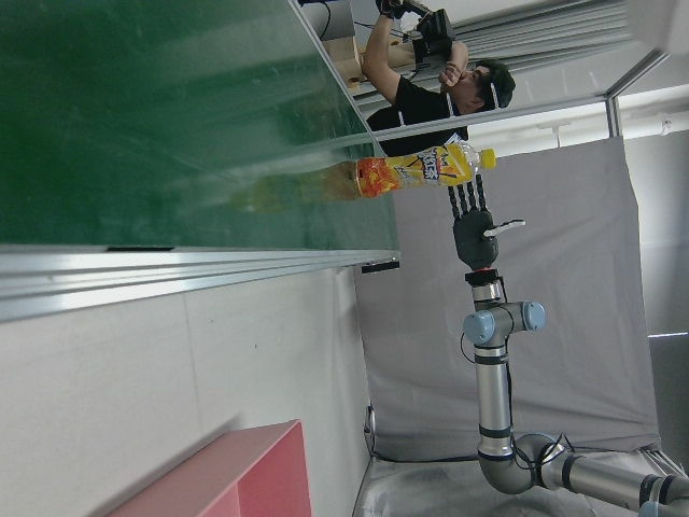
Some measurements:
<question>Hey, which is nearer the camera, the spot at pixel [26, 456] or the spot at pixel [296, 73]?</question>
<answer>That's the spot at pixel [26, 456].</answer>
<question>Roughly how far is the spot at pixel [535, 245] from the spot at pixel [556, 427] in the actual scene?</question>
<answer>The distance is about 23.8 inches.</answer>
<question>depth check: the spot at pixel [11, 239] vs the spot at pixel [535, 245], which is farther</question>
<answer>The spot at pixel [535, 245], it's more distant.</answer>
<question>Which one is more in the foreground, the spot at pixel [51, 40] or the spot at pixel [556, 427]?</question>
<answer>The spot at pixel [51, 40] is closest.</answer>
